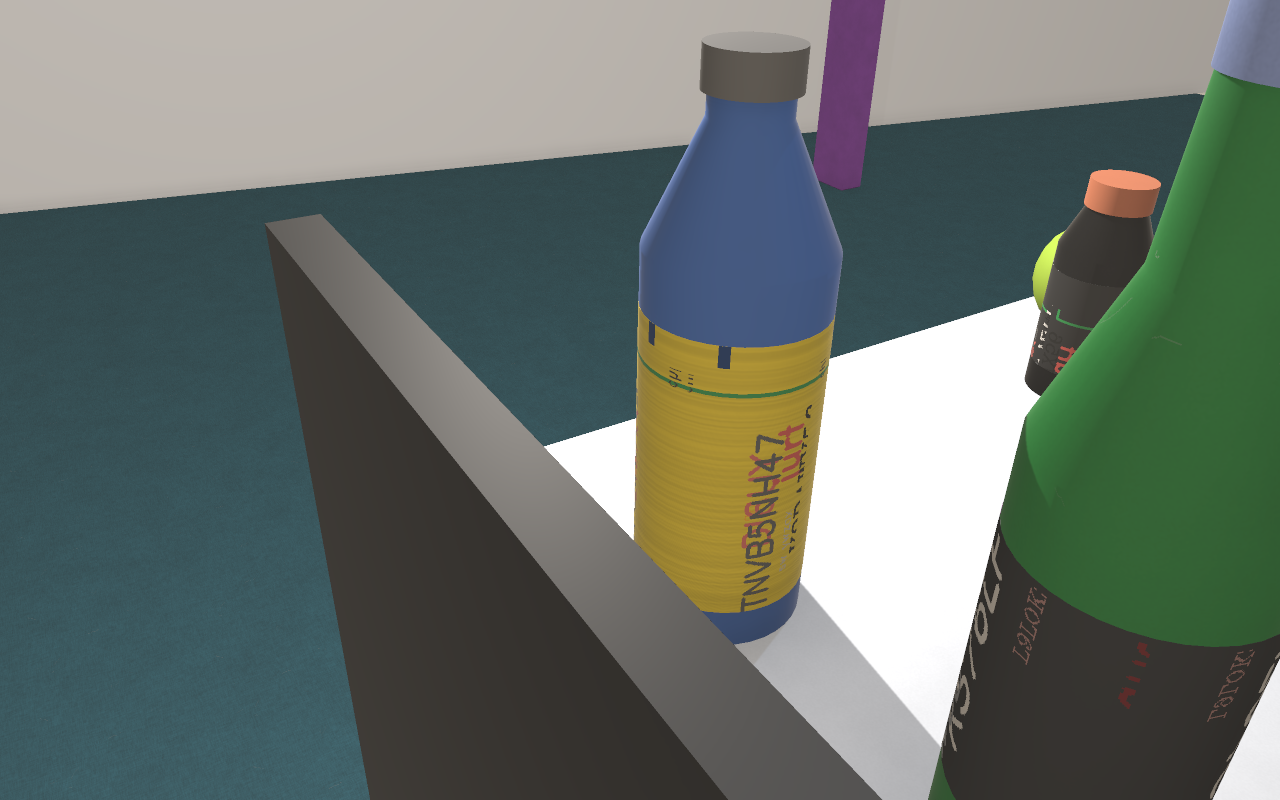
Is the point at x=1173, y=170 more in the foreground than the bottle at x=1092, y=267?
A) No B) Yes
Answer:
A) No
So how far away from us is the point at x=291, y=765 in this picture?
A) 54.0 in B) 24.6 in
Answer:
A) 54.0 in
What's the range from the camera to the point at x=1209, y=72?
A) 341.4 in B) 596.5 in C) 195.4 in D) 1042.2 in
Answer:
C) 195.4 in
How far is the point at x=1173, y=170 away from the bottle at x=1092, y=267?
A) 156.2 in B) 314.6 in C) 77.5 in
Answer:
A) 156.2 in
i need the depth for the point at x=1005, y=472
A) 7.7 in B) 26.1 in C) 17.3 in D) 11.5 in
Answer:
C) 17.3 in
How far off is the point at x=1226, y=680 from whoever took this picture?
A) 7.6 in B) 4.5 in
Answer:
A) 7.6 in
